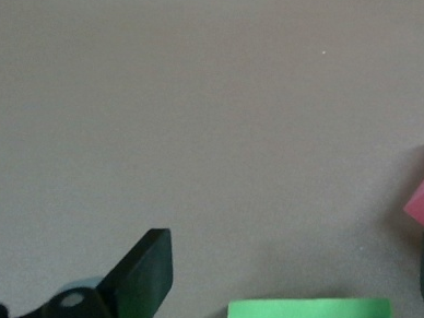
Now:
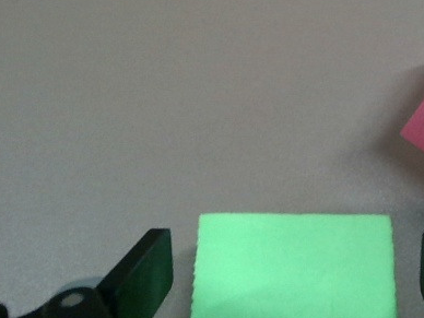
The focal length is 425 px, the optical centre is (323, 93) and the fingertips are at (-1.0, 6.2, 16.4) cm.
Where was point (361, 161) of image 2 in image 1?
[368, 233]
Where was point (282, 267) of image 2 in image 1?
out of view
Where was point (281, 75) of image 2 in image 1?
[297, 151]
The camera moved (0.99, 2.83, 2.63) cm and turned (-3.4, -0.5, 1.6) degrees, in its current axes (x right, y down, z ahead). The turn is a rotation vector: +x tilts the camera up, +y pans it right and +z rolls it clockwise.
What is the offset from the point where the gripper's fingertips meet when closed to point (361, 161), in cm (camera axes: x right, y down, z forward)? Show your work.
In image 1: (368, 233)
Lens distortion: small
Without the rotation = (368, 233) rotated by (3.4, 0.5, -1.6) degrees = (374, 204)
Shift in y = 204 − 161 = 43 px
Pixels from centre = 204 − 93 = 111 px
Depth = (focal length × move down − pixels from centre × move ahead) ÷ shift = (425 × 2.83 − 111 × 2.63) ÷ 43 = (1202.75 − 291.93) ÷ 43 = 910.82 ÷ 43 = 21.2 cm
Right of the camera = (x − centre x) × depth ÷ focal length = (361 − 323) × 21.2 ÷ 425 = 1.9 cm
Down from the camera = (y − centre y) × depth ÷ focal length = (161 − 93) × 21.2 ÷ 425 = 3.4 cm
Offset = (right, down, depth) − fingertips = (1.9, 3.4, 21.2) − (-1.0, 6.2, 16.4) = (2.9, -2.8, 4.8) cm
Between the fingers? no
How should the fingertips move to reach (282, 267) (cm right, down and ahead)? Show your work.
In image 1: out of view, so can't triangulate
Depth ≈ 12.5 cm
Right of the camera = (x − centre x) × depth ÷ focal length = (282 − 323) × 12.5 ÷ 425 = -1.2 cm
Down from the camera = (y − centre y) × depth ÷ focal length = (267 − 93) × 12.5 ÷ 425 = 5.1 cm
Offset = (right, down, depth) − fingertips = (-1.2, 5.1, 12.5) − (-1.0, 6.2, 16.4) = (-0.2, -1.1, -3.9) cm
Between the fingers? maybe
